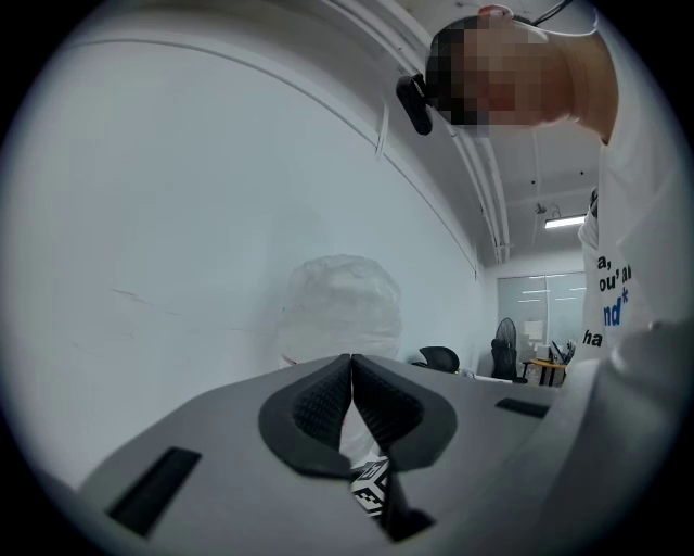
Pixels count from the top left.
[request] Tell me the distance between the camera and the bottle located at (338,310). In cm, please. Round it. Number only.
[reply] 25
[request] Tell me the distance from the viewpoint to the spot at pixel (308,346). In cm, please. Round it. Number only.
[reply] 25
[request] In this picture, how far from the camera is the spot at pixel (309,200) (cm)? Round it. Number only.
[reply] 48
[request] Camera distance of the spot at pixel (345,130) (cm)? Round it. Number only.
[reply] 62
